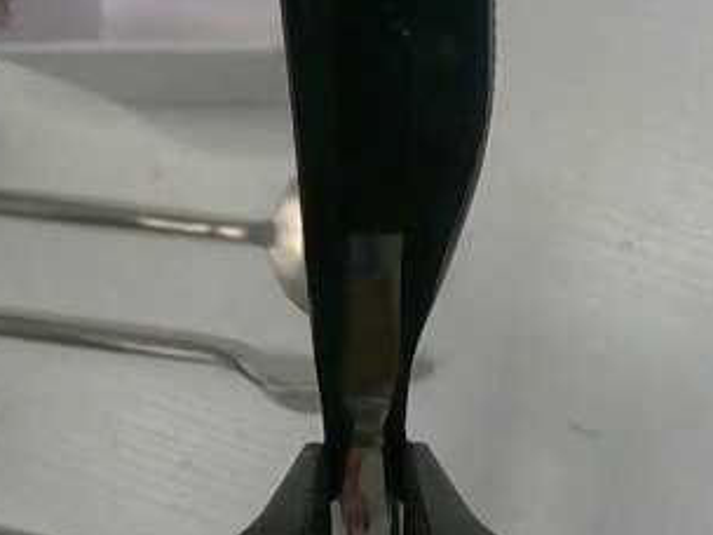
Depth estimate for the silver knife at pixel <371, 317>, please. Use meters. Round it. 0.12 meters.
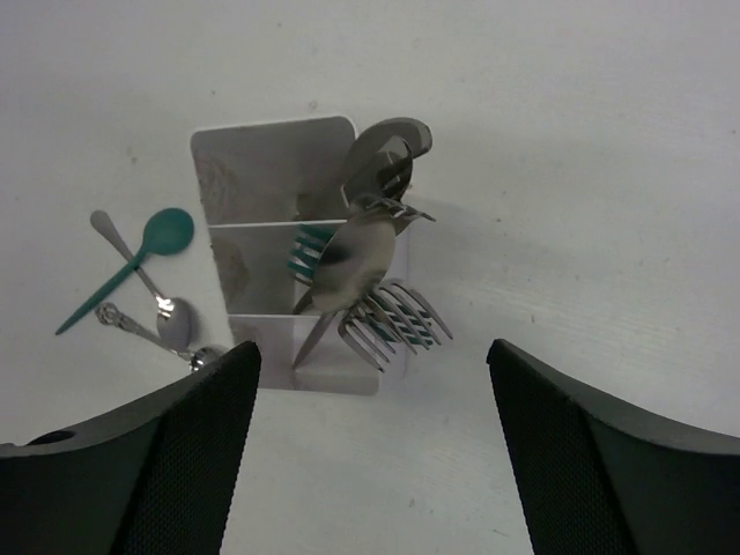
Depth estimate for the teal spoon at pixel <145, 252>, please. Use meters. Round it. 0.40 meters.
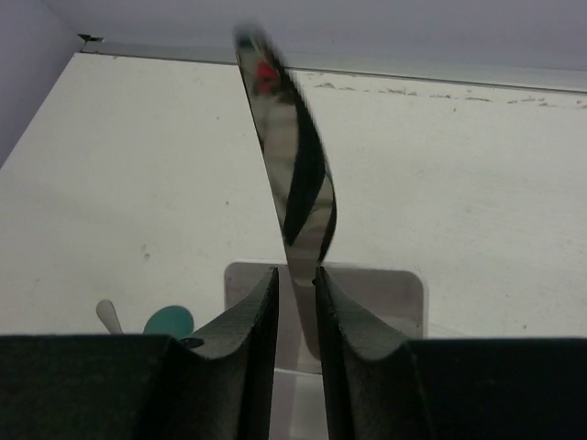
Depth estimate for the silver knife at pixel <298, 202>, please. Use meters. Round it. 0.12 meters.
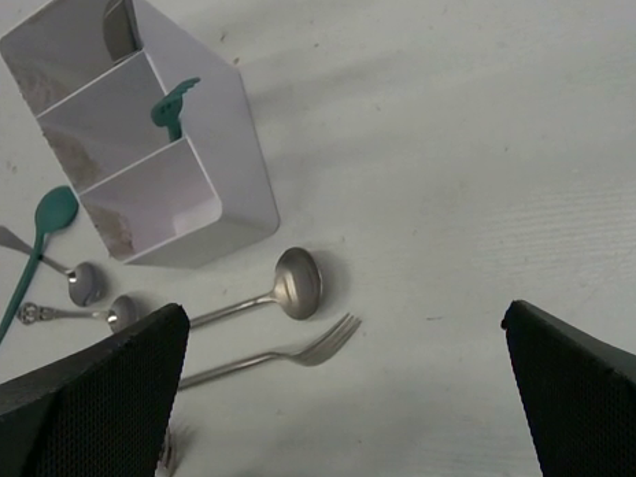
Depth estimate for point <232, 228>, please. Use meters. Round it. 0.35 meters.
